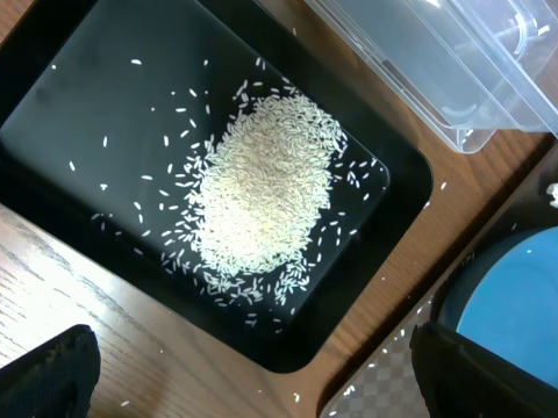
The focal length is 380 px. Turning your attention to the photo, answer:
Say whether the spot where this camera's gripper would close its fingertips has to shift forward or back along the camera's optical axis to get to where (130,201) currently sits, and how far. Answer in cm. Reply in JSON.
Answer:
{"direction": "forward", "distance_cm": 16.3}

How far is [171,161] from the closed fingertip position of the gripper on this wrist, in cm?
19.2

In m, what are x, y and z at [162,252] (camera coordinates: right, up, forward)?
(-0.085, -0.032, 0.268)

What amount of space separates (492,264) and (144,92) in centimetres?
28.9

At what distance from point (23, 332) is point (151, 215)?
122mm

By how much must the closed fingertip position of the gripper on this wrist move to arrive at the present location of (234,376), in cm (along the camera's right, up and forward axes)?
(-2.9, -10.1, 20.6)

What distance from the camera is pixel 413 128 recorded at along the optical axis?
1.030 ft

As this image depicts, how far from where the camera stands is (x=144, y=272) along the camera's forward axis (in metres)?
0.26

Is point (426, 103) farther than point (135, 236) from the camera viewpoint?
Yes

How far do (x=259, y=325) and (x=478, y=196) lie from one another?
21.9cm

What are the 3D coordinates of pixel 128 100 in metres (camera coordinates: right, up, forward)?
(-0.102, 0.074, 0.249)

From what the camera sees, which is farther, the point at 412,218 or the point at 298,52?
the point at 412,218

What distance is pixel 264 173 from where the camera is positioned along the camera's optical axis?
0.921 feet

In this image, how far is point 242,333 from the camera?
287 millimetres

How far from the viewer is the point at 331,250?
305 mm

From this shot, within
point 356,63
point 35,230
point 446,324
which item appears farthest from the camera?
point 446,324

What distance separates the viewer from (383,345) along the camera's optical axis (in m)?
0.32

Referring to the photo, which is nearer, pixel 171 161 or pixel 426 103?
pixel 171 161

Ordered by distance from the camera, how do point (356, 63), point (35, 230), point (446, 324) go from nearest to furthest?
1. point (35, 230)
2. point (356, 63)
3. point (446, 324)

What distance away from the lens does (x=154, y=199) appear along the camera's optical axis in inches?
10.29

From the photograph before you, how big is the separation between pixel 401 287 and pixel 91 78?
0.29 meters

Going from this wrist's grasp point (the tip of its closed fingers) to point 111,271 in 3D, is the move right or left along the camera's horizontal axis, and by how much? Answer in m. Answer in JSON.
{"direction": "left", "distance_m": 0.099}

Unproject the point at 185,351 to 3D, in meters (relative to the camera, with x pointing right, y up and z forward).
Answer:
(-0.073, -0.110, 0.287)

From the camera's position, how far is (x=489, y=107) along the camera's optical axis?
0.843 ft

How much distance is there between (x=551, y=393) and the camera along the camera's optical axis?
61mm

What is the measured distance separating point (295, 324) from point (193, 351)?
0.272 ft

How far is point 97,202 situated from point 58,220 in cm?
2.7
